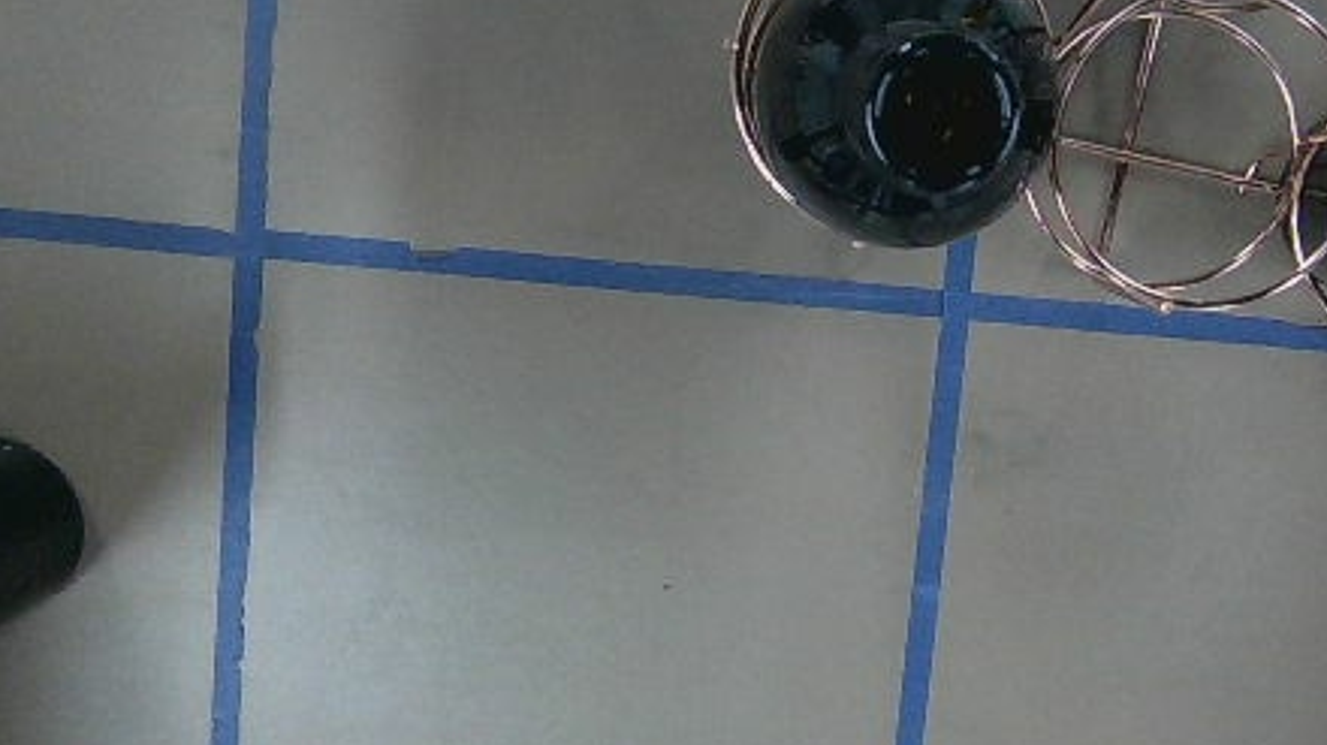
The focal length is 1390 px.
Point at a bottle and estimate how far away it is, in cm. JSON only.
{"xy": [906, 73], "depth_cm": 22.2}
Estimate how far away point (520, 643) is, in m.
0.49
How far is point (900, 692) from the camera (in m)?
0.50
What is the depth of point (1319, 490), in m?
0.49
